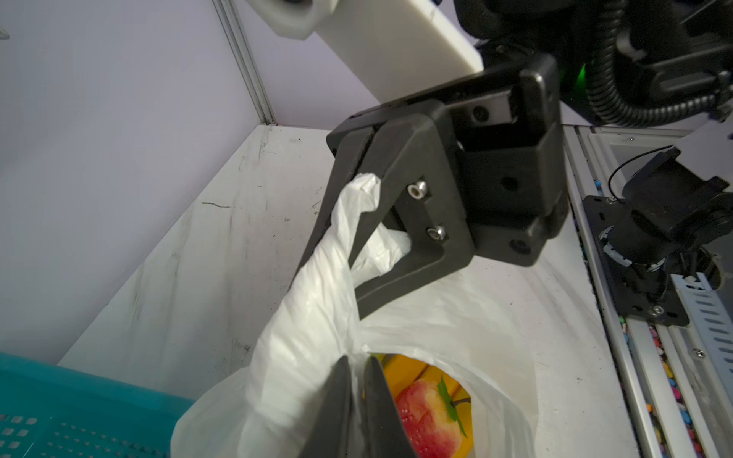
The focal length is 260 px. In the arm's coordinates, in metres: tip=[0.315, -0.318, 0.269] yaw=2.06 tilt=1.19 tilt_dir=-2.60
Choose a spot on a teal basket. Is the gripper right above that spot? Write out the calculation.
Teal basket: at (75, 414)
Spot straight below the gripper: (386, 437)
Offset right in the picture ≈ -0.377 m
Offset up in the picture ≈ 0.025 m
Picture right, in the arm's axes = (cos(yaw), sin(yaw)) = (cos(2.06), sin(2.06)) = (-0.470, 0.883)
Picture up, in the arm's axes = (-sin(yaw), cos(yaw)) = (-0.883, -0.470)
Move = offset right × picture right + offset up × picture up = -0.377 × (-0.470, 0.883) + 0.025 × (-0.883, -0.470) = (0.155, -0.345) m
New position = tip + move = (0.315, -0.318) + (0.155, -0.345) = (0.470, -0.663) m
Distance to move = √(0.155² + (-0.345)²) = 0.378 m
Lined up (within 0.02 m)? 0.378 ≥ 0.02, so no
